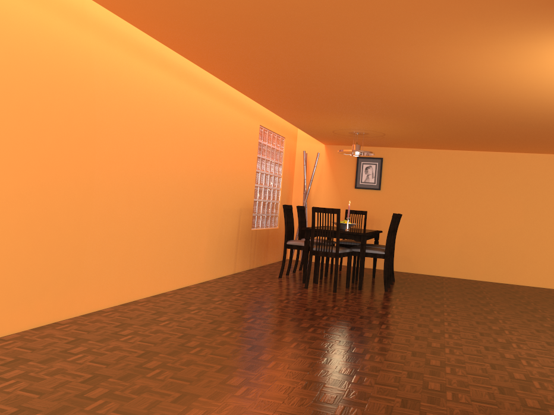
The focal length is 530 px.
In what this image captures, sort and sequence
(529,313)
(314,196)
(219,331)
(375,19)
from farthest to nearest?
1. (314,196)
2. (529,313)
3. (219,331)
4. (375,19)

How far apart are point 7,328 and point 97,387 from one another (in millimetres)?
928

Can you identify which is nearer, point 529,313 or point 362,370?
point 362,370

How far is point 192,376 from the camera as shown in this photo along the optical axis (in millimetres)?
2352

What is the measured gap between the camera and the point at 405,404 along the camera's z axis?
223cm

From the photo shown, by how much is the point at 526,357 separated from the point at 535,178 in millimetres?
4280

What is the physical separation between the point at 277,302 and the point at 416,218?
3600 millimetres

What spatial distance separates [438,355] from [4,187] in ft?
8.31

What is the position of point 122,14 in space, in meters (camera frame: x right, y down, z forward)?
(-0.80, -1.00, 2.71)

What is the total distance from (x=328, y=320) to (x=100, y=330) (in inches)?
61.7

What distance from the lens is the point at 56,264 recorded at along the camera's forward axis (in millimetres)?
3059

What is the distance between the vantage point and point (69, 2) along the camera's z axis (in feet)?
9.80

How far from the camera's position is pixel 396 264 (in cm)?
735

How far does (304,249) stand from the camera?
5.47 metres

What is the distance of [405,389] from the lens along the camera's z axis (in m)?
2.42

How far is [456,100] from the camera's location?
13.5 ft

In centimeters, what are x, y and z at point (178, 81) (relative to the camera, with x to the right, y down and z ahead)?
(-80, -102, 425)

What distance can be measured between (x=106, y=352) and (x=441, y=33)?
2.30 metres

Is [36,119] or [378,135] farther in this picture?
[378,135]

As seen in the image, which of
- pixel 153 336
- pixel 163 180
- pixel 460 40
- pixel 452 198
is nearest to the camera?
pixel 460 40

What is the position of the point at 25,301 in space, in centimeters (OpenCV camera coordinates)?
(-136, 51, 285)

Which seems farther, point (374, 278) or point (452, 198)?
point (452, 198)

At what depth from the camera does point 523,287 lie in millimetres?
6644
